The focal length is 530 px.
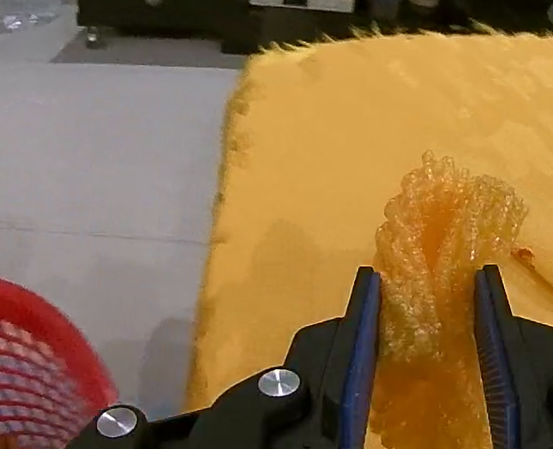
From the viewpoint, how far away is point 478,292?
0.107m

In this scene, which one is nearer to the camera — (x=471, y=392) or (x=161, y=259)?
(x=471, y=392)

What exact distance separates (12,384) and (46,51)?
145.6 cm

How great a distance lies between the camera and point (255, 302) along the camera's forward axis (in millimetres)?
289

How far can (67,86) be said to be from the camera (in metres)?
1.291

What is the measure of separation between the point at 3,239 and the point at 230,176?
70.5 cm

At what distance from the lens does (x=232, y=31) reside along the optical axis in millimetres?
1386

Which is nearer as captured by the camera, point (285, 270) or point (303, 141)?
point (285, 270)

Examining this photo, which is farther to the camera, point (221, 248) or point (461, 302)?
point (221, 248)

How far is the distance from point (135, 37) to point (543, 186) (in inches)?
55.59

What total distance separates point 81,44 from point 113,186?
71.5cm

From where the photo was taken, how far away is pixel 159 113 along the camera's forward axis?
119.2 centimetres

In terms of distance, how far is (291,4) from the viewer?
135.4cm

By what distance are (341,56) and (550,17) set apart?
1.007 meters

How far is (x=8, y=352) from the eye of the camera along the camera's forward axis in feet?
0.723

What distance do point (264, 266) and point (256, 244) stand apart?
0.020m

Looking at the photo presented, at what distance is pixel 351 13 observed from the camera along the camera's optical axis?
1363mm

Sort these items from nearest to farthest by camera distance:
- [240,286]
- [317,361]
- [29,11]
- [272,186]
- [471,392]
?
1. [317,361]
2. [471,392]
3. [240,286]
4. [272,186]
5. [29,11]

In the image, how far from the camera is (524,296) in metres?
0.285

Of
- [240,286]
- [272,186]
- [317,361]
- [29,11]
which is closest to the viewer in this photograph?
[317,361]

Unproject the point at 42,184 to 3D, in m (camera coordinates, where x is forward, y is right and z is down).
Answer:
(1.001, -0.481, -0.064)

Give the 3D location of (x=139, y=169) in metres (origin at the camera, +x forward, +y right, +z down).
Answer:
(1.042, -0.279, -0.102)

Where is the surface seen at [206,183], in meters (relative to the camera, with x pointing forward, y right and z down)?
(1.015, -0.136, -0.075)
